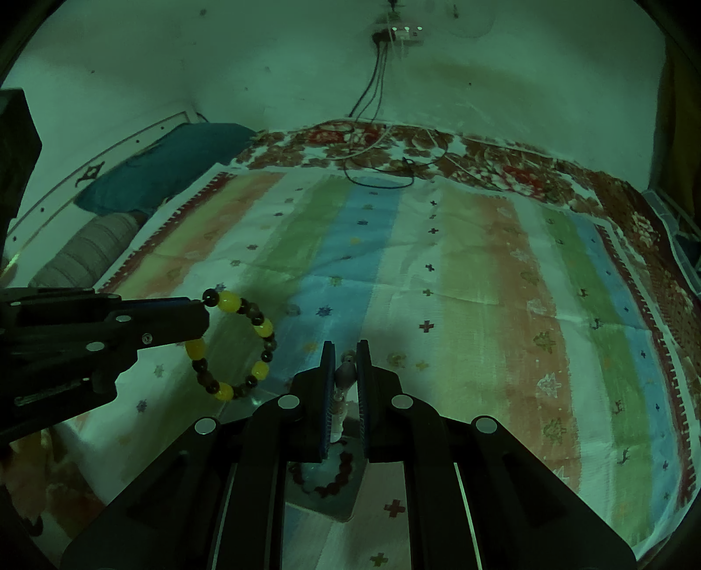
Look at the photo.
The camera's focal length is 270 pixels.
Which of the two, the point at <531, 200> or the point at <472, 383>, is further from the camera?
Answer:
The point at <531, 200>.
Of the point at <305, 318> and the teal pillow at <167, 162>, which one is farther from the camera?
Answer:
The teal pillow at <167, 162>.
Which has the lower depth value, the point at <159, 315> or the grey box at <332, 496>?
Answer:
The point at <159, 315>.
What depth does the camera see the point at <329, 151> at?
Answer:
80.1 centimetres.
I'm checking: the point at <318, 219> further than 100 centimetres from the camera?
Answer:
No.
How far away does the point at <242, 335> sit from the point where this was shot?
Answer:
34.7 centimetres.
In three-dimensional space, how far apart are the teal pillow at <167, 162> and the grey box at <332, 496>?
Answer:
94.2 centimetres.
